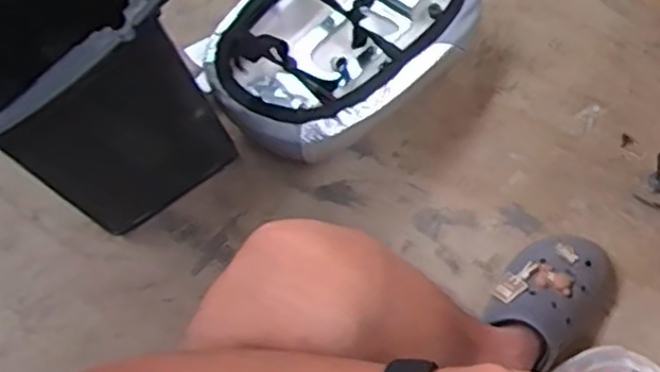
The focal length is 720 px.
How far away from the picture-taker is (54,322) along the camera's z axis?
0.924m

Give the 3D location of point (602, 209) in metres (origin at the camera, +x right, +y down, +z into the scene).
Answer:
(0.341, 0.031, 0.861)

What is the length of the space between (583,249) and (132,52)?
1.675 feet

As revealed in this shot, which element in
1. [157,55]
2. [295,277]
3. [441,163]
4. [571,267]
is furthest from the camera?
[441,163]

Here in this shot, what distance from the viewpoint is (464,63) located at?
973mm

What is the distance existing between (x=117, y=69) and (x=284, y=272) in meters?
0.345

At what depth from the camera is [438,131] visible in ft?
3.119

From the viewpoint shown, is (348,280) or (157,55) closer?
(348,280)

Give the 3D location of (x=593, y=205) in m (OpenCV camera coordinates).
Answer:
(0.331, 0.026, 0.864)

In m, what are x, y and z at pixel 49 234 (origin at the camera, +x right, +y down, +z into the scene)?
(-0.337, 0.058, 0.984)

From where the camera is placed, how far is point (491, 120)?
94.7 centimetres

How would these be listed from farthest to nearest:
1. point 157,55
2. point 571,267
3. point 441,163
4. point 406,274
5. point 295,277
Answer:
point 441,163
point 571,267
point 157,55
point 406,274
point 295,277

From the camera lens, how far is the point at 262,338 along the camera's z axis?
421 mm

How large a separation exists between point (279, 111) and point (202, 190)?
6.45 inches

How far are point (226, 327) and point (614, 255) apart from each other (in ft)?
1.852

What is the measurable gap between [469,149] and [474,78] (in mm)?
106

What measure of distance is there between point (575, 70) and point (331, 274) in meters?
0.631

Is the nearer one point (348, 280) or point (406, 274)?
point (348, 280)

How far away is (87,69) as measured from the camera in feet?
2.247

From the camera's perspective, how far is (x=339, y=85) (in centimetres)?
91.4

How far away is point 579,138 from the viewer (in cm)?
89.8

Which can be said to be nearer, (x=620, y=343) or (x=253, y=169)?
(x=620, y=343)

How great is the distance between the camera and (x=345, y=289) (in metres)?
0.453
